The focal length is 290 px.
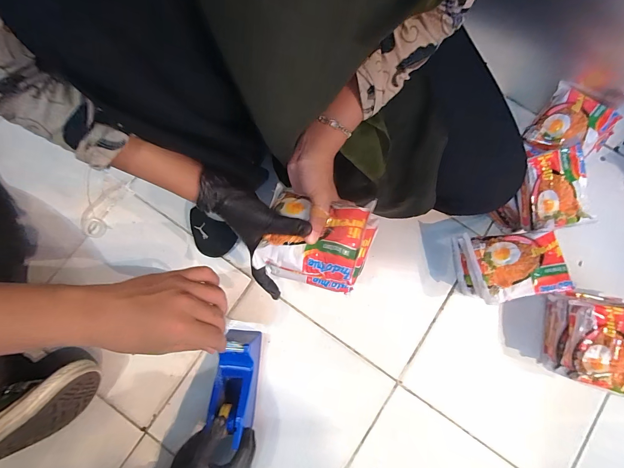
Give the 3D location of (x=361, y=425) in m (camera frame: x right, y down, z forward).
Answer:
(0.081, 0.316, 0.486)

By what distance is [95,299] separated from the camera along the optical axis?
0.29m

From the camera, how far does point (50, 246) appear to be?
21.25 inches

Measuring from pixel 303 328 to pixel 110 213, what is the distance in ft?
1.38

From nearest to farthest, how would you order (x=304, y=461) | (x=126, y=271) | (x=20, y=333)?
(x=20, y=333) → (x=304, y=461) → (x=126, y=271)

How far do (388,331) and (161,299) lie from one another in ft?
1.21

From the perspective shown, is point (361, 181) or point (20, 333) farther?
point (361, 181)

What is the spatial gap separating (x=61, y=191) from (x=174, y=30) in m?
0.57

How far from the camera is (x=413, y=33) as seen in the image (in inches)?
11.74

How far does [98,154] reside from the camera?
0.28 meters

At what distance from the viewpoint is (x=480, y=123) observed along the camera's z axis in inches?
16.87

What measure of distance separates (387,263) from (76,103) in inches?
18.43

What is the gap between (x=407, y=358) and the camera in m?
0.50

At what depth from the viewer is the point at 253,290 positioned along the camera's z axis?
528mm

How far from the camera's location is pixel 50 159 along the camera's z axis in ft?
1.91

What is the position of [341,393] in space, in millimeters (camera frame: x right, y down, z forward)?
(50, 270, 499)

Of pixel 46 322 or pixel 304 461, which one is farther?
pixel 304 461

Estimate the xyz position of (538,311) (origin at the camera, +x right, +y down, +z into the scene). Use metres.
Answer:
(0.394, 0.135, 0.511)

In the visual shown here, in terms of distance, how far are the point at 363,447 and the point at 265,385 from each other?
18.7cm

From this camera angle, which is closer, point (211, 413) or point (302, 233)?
point (302, 233)

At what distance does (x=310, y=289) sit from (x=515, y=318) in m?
0.36

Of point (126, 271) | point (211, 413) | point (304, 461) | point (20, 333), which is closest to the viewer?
point (20, 333)

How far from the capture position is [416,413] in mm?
485
